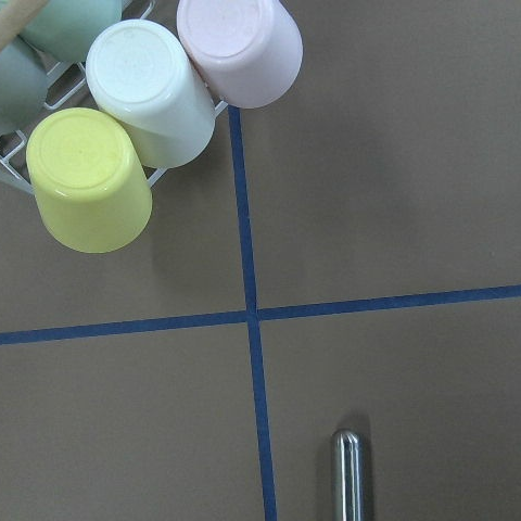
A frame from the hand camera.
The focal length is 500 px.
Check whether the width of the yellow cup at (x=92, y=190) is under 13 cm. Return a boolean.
True
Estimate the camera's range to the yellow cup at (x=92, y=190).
~27.9 cm
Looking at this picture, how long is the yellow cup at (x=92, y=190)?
~9.3 cm
